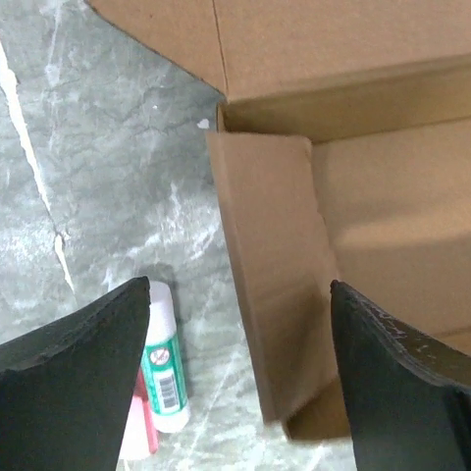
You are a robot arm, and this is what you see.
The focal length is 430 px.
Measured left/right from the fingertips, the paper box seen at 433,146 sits 0.080 meters right.
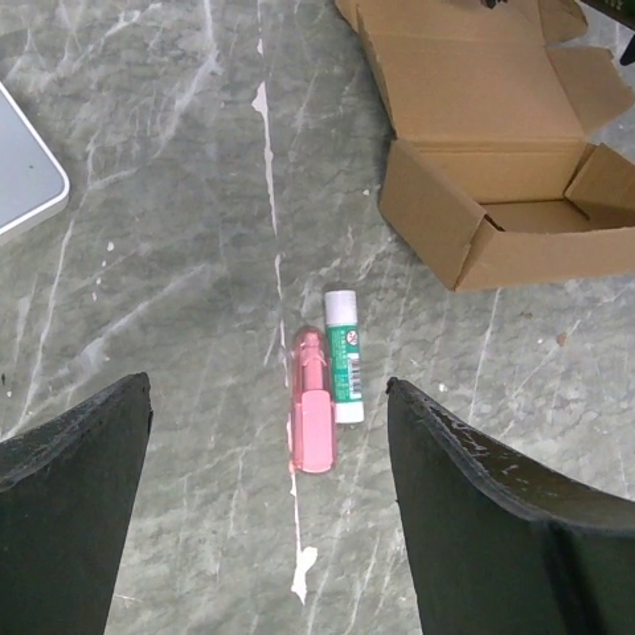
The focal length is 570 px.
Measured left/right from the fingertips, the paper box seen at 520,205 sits 0.179 meters right.
